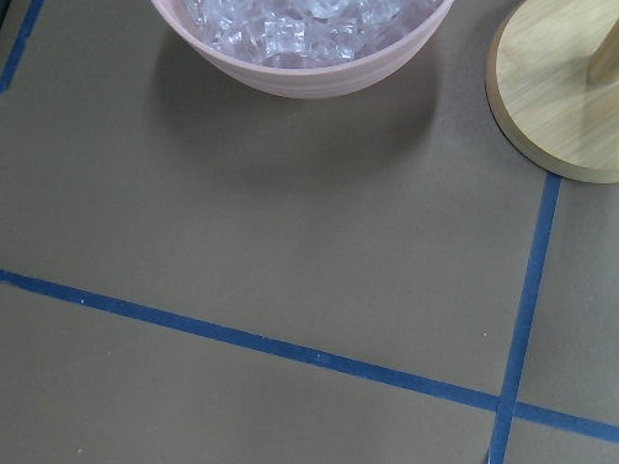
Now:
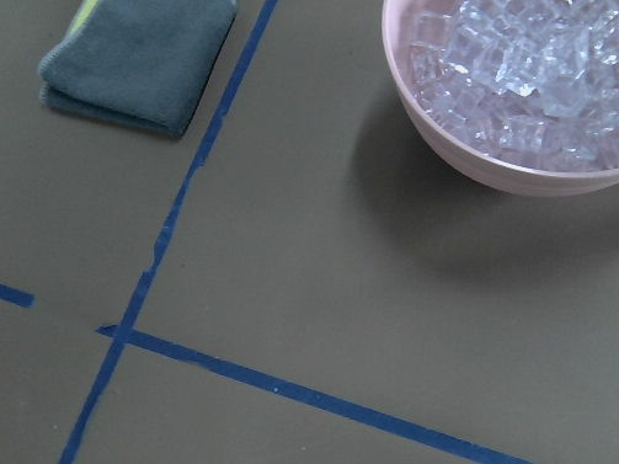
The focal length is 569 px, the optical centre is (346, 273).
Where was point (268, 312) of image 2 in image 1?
[74, 228]
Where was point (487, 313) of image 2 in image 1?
[280, 216]
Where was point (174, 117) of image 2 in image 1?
out of view
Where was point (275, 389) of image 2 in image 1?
[82, 301]
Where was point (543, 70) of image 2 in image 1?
out of view
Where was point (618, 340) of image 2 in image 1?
[398, 233]
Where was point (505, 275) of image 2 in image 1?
[297, 179]
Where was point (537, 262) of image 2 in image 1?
[327, 165]
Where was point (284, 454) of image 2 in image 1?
[92, 359]
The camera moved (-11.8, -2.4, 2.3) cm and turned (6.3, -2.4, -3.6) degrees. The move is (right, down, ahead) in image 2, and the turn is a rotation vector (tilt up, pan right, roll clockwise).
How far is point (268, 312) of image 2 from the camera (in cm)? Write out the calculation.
Same point in image 1: (74, 228)
Lens distortion: small
Without the rotation = (74, 228) rotated by (-6.3, 2.4, 3.6) degrees = (105, 275)
Disparity in x = 105 - 268 = -163 px
Pixels from centre = 105 - 346 = -241 px
Depth = (focal length * move right - pixels from centre * move ahead) / disparity = (569 * (-11.8) - (-241) * 2.3) / (-163) = (-6714.2 - (-554.3)) / (-163) = -6159.9 / (-163) = 37.8 cm
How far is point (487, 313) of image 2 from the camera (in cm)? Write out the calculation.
Same point in image 1: (280, 216)
Lens distortion: small
Without the rotation = (280, 216) rotated by (-6.3, 2.4, 3.6) degrees = (306, 276)
Disparity in x = 306 - 487 = -181 px
Pixels from centre = 306 - 346 = -40 px
Depth = (focal length * move right - pixels from centre * move ahead) / disparity = (569 * (-11.8) - (-40) * 2.3) / (-181) = (-6714.2 - (-92)) / (-181) = -6622.2 / (-181) = 36.6 cm
